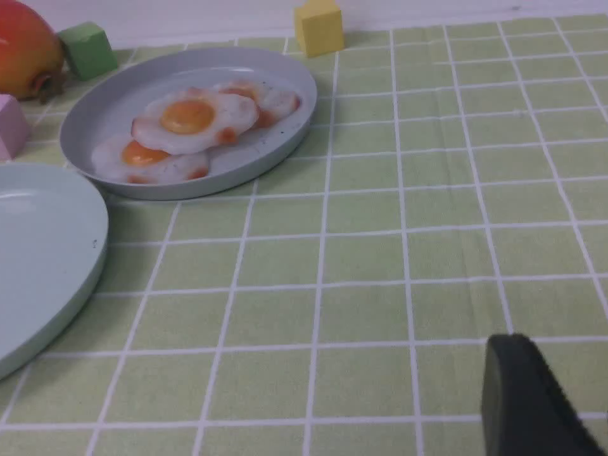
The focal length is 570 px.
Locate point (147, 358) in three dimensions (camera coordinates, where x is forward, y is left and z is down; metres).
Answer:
(0.294, 0.078, 0.065)

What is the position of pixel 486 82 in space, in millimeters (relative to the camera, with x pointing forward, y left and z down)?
(444, -143, -114)

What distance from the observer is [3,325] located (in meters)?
0.322

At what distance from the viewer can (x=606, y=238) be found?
1.009 ft

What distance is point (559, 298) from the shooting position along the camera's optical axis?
282mm

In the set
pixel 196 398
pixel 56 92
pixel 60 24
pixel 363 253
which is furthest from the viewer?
pixel 60 24

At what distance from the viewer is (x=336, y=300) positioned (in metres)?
0.303

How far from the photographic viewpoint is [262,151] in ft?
1.341

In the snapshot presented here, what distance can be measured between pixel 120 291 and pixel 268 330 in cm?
9.4

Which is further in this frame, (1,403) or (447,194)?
(447,194)

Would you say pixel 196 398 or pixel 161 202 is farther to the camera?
pixel 161 202

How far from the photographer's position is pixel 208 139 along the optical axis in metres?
0.407

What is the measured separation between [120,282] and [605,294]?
0.859 feet

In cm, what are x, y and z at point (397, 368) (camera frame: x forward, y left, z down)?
(26.7, -4.4, 6.6)

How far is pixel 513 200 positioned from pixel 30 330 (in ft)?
0.924

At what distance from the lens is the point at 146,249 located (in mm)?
355

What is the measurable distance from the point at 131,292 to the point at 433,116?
0.243 metres

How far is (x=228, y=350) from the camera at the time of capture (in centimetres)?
28.9

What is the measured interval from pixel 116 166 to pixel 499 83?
29.0cm

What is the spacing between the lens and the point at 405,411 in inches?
9.84

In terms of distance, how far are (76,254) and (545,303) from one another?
269 mm

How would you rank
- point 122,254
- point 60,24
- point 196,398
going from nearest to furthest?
1. point 196,398
2. point 122,254
3. point 60,24

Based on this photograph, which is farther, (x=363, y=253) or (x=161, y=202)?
(x=161, y=202)
